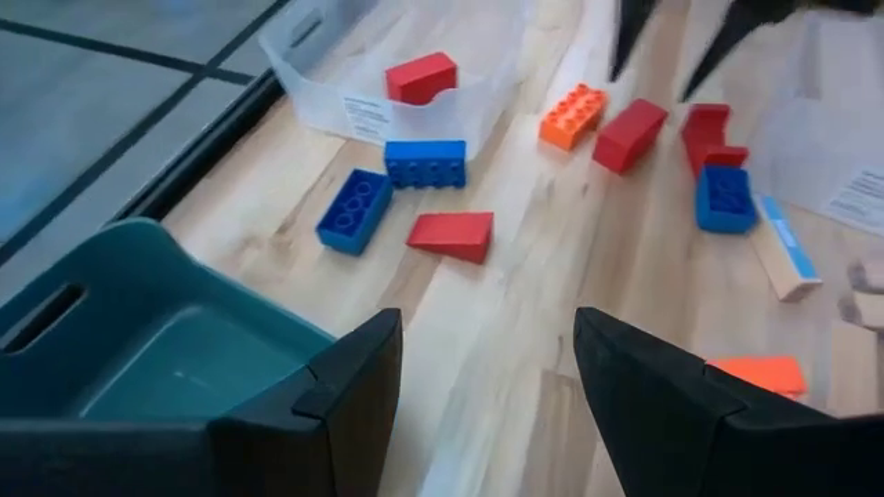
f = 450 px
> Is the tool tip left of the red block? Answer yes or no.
No.
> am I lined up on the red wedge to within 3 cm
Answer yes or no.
No.
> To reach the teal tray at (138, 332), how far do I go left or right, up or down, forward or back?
21.2 cm to the left, 9.2 cm down and 15.7 cm forward, gripper frame.
